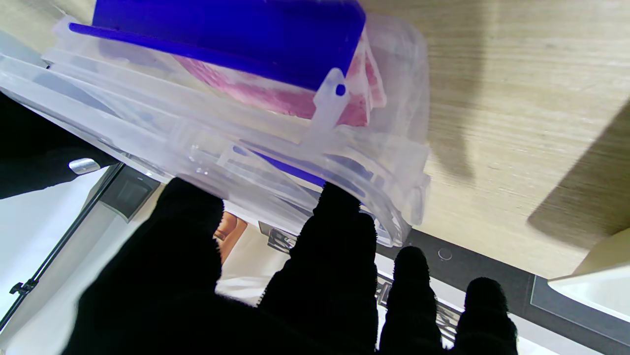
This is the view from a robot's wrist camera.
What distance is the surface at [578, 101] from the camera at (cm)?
9.6 cm
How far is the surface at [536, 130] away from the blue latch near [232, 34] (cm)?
13.4 cm
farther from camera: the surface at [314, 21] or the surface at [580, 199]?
The surface at [580, 199]
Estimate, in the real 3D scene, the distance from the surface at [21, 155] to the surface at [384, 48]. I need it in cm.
28.6 cm
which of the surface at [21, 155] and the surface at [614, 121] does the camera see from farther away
The surface at [21, 155]
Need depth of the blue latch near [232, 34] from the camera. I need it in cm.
9.7 cm
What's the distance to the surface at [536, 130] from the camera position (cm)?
11.9 cm
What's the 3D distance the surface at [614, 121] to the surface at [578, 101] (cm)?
1.6 cm
